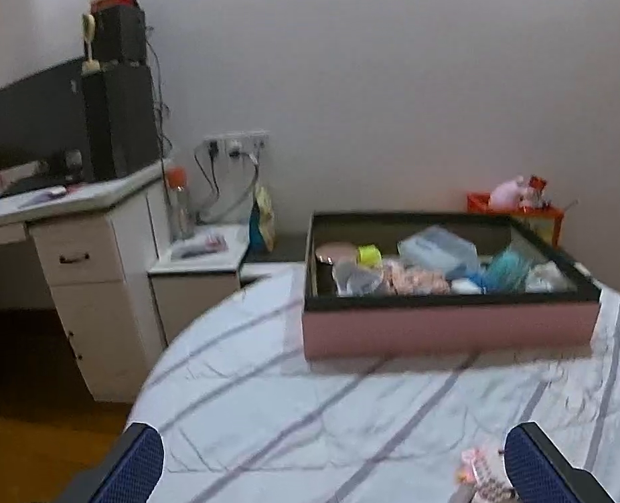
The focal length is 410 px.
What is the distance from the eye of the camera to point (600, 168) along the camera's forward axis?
1.408 metres

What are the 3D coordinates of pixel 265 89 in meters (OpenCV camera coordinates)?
(-0.162, -0.585, 1.398)

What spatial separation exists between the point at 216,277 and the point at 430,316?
0.987m

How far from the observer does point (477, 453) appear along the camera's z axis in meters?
0.222

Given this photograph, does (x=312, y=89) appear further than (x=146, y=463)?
Yes

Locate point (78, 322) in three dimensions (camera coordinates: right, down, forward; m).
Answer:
(-0.739, 0.201, 1.150)

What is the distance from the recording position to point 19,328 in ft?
5.917

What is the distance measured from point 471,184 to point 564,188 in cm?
43.0

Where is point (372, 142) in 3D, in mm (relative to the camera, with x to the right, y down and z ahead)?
(221, -400, 1451)

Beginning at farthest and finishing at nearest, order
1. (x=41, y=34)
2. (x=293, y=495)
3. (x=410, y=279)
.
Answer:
(x=41, y=34) → (x=410, y=279) → (x=293, y=495)

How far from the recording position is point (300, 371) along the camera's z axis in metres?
0.324

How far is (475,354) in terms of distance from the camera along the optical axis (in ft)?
1.093

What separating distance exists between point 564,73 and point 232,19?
49.43 inches

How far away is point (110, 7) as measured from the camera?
1041 mm

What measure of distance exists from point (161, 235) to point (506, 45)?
142.8cm

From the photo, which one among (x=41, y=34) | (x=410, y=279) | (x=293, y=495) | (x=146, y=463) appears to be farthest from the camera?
(x=41, y=34)

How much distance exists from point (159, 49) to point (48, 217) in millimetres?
750

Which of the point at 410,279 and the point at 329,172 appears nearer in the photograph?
the point at 410,279

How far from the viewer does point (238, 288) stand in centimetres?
125.0

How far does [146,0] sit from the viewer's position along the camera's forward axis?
1271 mm

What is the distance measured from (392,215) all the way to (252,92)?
1.064 meters

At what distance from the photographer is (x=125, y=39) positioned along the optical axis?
44.07 inches

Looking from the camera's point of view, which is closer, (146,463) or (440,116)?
(146,463)
